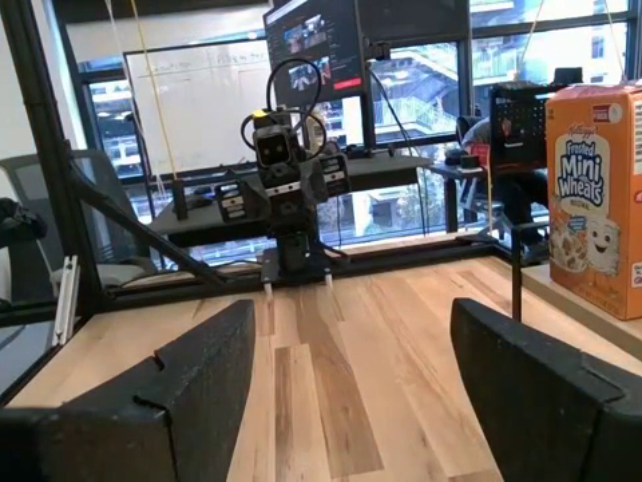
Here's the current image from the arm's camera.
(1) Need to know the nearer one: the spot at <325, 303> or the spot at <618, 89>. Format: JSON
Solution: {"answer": "spot at <618, 89>"}
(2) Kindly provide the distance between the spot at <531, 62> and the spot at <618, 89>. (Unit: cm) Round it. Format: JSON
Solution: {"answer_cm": 410}
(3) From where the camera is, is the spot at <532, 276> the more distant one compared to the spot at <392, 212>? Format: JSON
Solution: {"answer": false}
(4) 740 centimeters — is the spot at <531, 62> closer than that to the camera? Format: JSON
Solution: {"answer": true}
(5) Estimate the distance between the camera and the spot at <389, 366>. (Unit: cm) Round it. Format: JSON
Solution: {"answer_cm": 49}
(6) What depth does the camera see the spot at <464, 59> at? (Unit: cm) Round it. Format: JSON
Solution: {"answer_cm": 357}
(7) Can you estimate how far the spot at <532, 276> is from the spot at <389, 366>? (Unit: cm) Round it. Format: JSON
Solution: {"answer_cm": 22}
